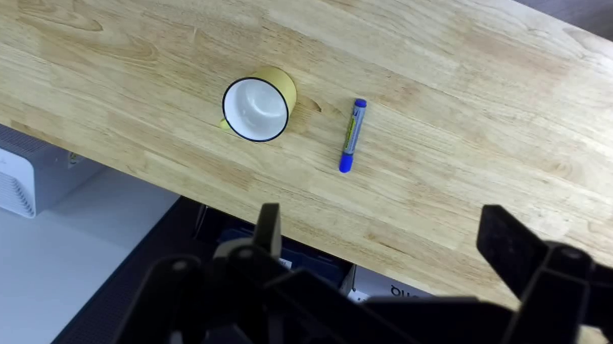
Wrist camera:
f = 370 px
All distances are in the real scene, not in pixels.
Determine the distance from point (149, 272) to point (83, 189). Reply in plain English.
Estimated: 58.3 inches.
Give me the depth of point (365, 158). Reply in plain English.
That's 24.5 inches.
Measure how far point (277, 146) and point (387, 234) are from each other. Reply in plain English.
My estimate is 10.4 inches.
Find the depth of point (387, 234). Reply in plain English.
Roughly 27.2 inches from the viewpoint.
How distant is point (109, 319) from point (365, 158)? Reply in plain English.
About 34.4 inches apart.
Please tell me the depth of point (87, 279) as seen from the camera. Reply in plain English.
Roughly 44.5 inches from the viewpoint.
